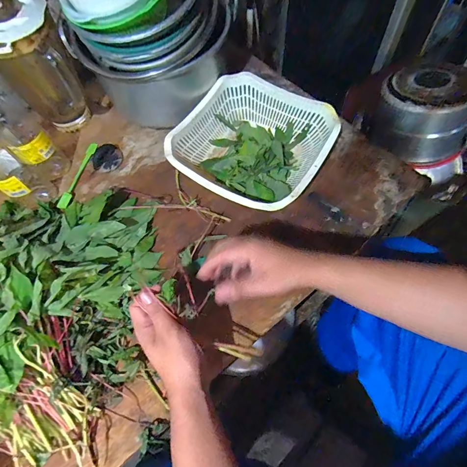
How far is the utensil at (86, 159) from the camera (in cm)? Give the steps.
Edge pixels: (96, 144), (60, 209)
True size ≈ 16.6 cm
Size in the image = √((96 - 60)² + (209 - 144)²) = 74 px
Focal length ≈ 310 px
Depth = focal length × true size / size in the image = 310 × 16.6 / 74 = 69.5 cm
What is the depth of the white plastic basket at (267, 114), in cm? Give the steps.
Edge pixels: (194, 108), (316, 174)
True size ≈ 28.8 cm
Size in the image = √((316 - 194)² + (174 - 108)²) = 139 px
Depth = focal length × true size / size in the image = 310 × 28.8 / 139 = 64.2 cm
